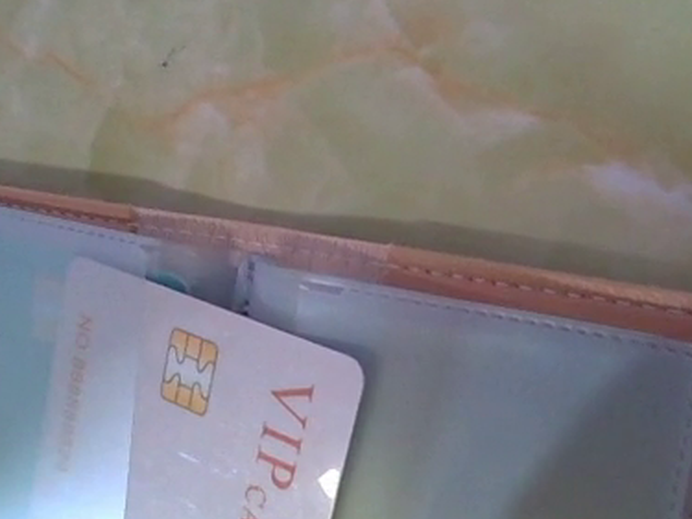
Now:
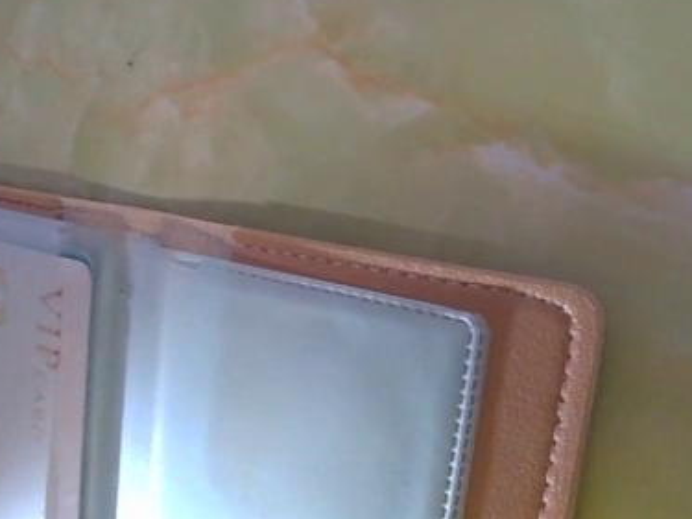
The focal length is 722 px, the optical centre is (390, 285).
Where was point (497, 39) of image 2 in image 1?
[614, 50]
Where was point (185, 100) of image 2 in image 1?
[234, 107]
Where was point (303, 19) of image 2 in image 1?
[382, 21]
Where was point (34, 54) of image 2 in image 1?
[40, 51]
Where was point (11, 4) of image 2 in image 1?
out of view
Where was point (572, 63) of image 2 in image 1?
out of view
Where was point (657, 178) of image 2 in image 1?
out of view
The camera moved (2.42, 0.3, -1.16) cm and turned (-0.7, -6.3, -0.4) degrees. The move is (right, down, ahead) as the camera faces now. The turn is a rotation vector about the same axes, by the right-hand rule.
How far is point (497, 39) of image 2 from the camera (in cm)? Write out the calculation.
Match in image 1: (614, 50)
Lens distortion: small
With the camera's turn undone = (614, 50) rotated by (0.7, 6.3, 0.4) degrees = (707, 32)
Shift in x = 707 - 497 = 210 px
Pixels from centre = 707 - 390 = 317 px
Depth = (focal length * move right - pixels from centre * move ahead) / shift = (722 * 2.42 - 317 * (-1.16)) / 210 = (1747.24 - (-367.72)) / 210 = 2114.96 / 210 = 10.1 cm
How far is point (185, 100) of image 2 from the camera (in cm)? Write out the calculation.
Match in image 1: (234, 107)
Lens distortion: small
With the camera's turn undone = (234, 107) rotated by (0.7, 6.3, 0.4) degrees = (316, 100)
Shift in x = 316 - 185 = 131 px
Pixels from centre = 316 - 390 = -74 px
Depth = (focal length * move right - pixels from centre * move ahead) / shift = (722 * 2.42 - (-74) * (-1.16)) / 131 = (1747.24 - 85.84) / 131 = 1661.4 / 131 = 12.7 cm
